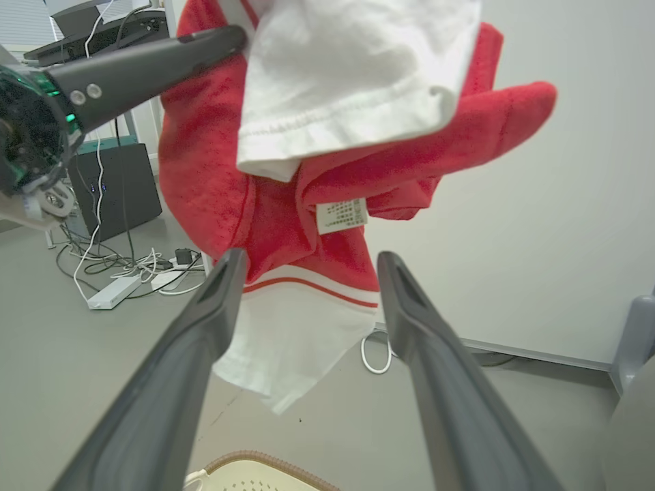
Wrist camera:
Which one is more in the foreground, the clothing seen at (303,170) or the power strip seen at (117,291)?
The clothing.
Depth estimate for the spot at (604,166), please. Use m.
Approx. 0.55 m.
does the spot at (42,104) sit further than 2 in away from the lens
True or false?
True.
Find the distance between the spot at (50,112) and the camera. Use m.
Approx. 0.10 m.
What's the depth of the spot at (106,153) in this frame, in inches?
Approx. 69 in.
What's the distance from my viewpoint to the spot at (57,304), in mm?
Approx. 1193 mm.
